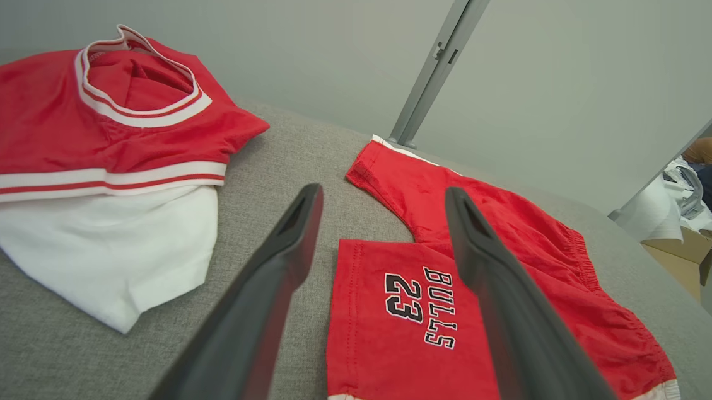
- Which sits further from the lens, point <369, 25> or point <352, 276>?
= point <369, 25>
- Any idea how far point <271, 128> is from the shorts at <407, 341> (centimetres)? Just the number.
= 24.3
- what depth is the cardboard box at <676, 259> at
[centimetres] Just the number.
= 108.1
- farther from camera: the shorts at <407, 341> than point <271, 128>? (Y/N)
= N
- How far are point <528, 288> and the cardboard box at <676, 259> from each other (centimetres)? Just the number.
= 158.2
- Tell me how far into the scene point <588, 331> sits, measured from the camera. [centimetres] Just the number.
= 24.0
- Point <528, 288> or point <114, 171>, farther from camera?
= point <114, 171>
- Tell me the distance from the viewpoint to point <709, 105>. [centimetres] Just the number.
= 77.2
